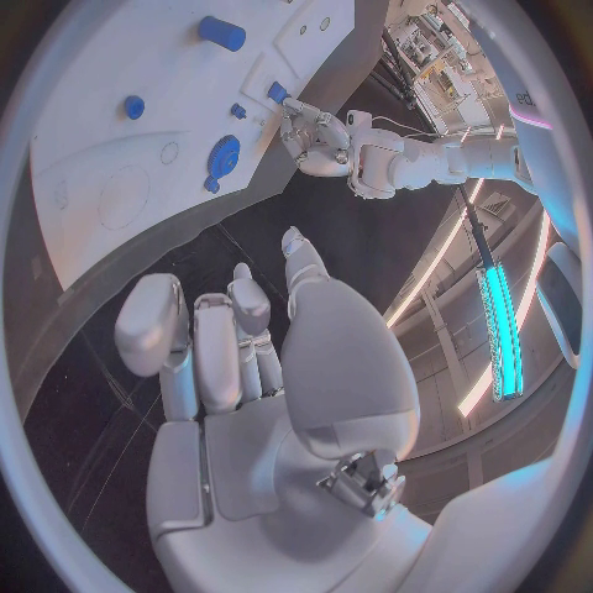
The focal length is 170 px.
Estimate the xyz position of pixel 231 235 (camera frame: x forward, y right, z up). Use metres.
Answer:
(0.915, -0.345, 0.288)

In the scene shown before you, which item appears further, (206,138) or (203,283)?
(203,283)

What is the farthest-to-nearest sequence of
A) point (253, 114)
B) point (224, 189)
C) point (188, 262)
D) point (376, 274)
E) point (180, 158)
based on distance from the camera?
point (376, 274), point (188, 262), point (224, 189), point (253, 114), point (180, 158)

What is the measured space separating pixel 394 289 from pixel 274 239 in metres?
0.99

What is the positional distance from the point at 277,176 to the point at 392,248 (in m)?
0.96

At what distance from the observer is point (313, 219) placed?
3.160ft

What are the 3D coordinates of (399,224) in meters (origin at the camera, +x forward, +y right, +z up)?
(1.026, 0.801, 0.426)

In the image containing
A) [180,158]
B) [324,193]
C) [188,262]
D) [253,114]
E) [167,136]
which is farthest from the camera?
[324,193]

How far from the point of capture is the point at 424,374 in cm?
201.8

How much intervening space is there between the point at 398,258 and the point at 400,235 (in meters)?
0.15

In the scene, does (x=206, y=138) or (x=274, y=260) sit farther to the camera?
(x=274, y=260)

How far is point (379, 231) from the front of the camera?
1032 mm

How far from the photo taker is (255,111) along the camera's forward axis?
201mm

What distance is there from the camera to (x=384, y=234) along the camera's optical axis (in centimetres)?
104.1

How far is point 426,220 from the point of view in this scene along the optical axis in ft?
3.40

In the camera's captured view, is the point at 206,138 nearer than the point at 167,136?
No

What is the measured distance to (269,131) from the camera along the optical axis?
28.4 centimetres

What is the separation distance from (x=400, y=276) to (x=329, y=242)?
66.8 cm

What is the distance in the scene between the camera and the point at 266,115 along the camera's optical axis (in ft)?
0.76

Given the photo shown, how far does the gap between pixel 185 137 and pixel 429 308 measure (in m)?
2.94

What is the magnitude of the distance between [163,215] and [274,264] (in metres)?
0.82

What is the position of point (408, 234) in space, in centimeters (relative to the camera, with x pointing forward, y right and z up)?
(105.7, 90.3, 38.4)

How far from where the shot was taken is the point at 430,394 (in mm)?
1839
